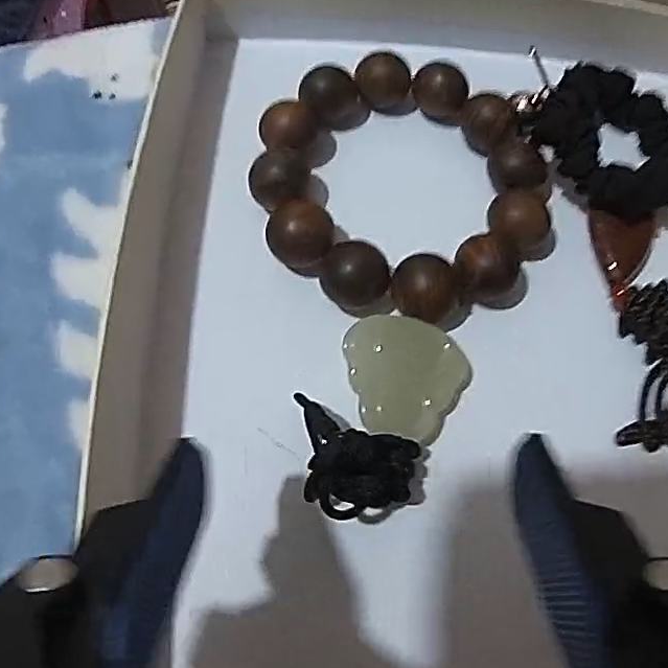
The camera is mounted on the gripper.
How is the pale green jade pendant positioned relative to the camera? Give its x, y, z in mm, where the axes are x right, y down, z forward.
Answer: [13, 20, 167]
